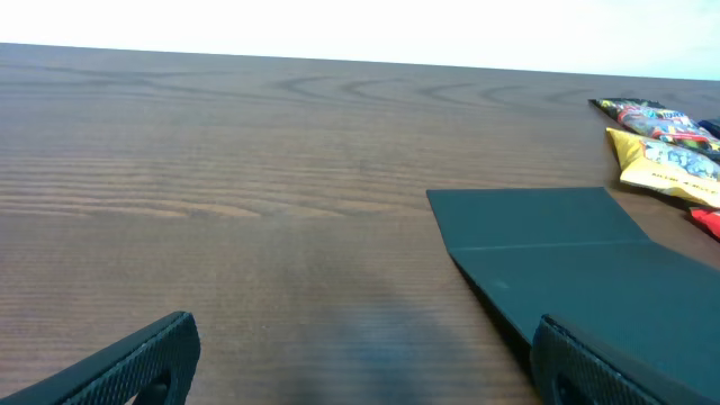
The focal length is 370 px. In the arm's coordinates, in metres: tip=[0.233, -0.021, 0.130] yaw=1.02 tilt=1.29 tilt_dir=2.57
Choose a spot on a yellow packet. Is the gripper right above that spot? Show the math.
Yellow packet: pixel (664, 168)
Where the gripper would land: below the picture
Error right in the picture ~ 0.316 m
Error up in the picture ~ 0.253 m
Picture right, in the arm's axes = (cos(yaw), sin(yaw)) = (cos(1.02), sin(1.02)) = (0.523, 0.852)
Picture up, in the arm's axes = (-sin(yaw), cos(yaw)) = (-0.852, 0.523)
Move = error right * picture right + error up * picture up = 0.316 * (0.523, 0.852) + 0.253 * (-0.852, 0.523) = (-0.050, 0.402) m
New position = tip + move = (0.233, -0.021) + (-0.050, 0.402) = (0.183, 0.381) m
Length of the move = sqrt((-0.050)**2 + 0.402**2) = 0.405 m
Lined up (within 0.02 m)? 0.405 >= 0.02, so no
